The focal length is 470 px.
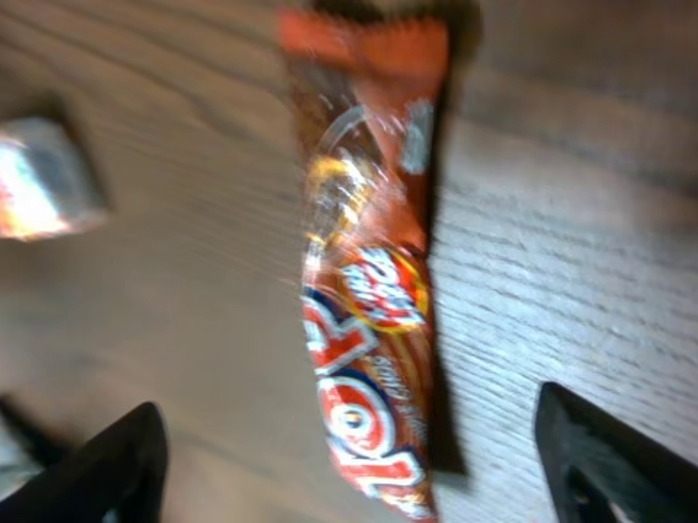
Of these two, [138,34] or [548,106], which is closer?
[548,106]

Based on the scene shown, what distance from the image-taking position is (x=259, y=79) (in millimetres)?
155

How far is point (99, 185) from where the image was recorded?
0.239 m

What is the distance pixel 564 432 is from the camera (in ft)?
0.270

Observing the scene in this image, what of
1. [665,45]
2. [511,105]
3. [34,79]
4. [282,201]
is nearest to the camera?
[665,45]

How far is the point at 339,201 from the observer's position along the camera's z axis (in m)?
0.133

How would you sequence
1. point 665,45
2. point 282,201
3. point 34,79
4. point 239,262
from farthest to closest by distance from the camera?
point 34,79 → point 239,262 → point 282,201 → point 665,45

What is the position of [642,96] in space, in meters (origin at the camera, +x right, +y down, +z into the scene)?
(0.062, -0.035, 0.101)

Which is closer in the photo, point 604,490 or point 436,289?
point 604,490

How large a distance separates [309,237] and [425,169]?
40 mm

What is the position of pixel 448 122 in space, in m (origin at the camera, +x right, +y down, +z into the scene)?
(0.026, -0.037, 0.126)

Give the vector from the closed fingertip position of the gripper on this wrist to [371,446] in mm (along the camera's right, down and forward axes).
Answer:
(10, 27, 62)

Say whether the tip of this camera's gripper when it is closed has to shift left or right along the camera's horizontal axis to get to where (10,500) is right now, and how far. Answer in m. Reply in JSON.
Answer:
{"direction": "left", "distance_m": 0.040}

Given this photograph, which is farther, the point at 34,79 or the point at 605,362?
the point at 34,79

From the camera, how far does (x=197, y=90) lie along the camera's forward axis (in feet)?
0.569

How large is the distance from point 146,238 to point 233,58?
11.4 centimetres

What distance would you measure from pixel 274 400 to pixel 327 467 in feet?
0.134

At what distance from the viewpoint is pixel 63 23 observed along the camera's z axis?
20.3 cm

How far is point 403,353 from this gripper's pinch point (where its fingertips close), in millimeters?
58

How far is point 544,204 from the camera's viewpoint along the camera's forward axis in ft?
0.398

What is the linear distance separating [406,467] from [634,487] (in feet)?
0.335

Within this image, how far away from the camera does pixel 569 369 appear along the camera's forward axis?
136 millimetres

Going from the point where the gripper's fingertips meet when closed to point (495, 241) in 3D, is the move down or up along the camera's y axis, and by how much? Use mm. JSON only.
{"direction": "up", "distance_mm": 40}

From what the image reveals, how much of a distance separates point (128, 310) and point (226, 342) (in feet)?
0.284

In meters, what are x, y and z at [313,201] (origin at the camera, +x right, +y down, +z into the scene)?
(-0.010, -0.018, 0.138)

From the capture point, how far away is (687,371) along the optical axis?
11.8 centimetres

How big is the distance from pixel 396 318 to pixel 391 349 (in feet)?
0.034
